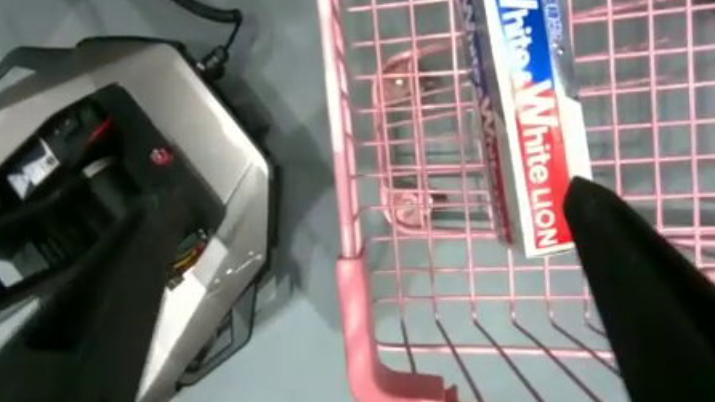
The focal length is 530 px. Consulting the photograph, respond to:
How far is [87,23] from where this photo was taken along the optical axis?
3.189 feet

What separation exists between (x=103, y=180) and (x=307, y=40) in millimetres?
438

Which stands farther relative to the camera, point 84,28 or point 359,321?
point 84,28

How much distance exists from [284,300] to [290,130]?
1.049 feet

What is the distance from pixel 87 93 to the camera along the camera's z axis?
0.776m

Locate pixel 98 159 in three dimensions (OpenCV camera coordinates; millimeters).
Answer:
(-413, -66, 810)

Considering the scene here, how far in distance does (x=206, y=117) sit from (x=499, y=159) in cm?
52.3

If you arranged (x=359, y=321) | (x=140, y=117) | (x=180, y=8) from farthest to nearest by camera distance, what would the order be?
(x=180, y=8), (x=140, y=117), (x=359, y=321)

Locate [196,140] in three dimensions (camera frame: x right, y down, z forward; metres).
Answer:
(-0.241, -0.089, 0.764)

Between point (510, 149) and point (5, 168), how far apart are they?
2.685 feet

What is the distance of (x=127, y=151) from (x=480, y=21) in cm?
61.3

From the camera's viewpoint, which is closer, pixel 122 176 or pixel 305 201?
pixel 122 176

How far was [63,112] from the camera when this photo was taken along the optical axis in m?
0.791

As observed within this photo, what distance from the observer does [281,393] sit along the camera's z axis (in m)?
1.004

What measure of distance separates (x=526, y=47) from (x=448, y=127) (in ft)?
1.876

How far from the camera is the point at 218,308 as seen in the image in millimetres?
786

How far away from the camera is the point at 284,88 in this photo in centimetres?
98.7

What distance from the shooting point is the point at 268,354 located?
39.30 inches

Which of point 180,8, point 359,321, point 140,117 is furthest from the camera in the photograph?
point 180,8

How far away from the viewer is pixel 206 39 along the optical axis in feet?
3.107

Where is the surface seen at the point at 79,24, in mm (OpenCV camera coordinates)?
(-531, -335, 975)

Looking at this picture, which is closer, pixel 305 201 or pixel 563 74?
pixel 563 74

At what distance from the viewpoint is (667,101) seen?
0.918m
